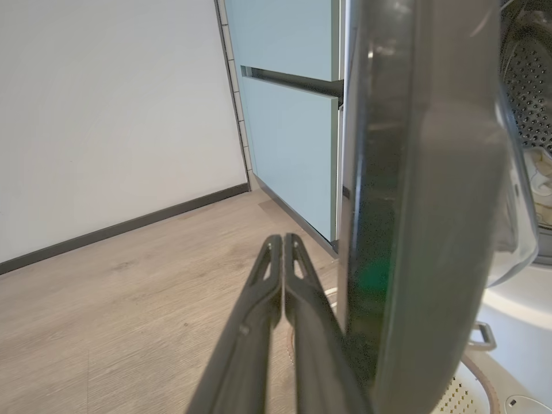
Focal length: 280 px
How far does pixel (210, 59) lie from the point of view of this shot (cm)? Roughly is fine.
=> Approximately 97 cm.
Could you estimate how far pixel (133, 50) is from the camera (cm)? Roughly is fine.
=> The camera is 88 cm from pixel (133, 50).
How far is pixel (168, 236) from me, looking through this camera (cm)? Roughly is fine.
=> Maybe 105 cm.
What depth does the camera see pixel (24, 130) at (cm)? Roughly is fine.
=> It's 88 cm away.
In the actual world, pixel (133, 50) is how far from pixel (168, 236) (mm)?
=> I get 636 mm.
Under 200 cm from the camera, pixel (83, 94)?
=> yes
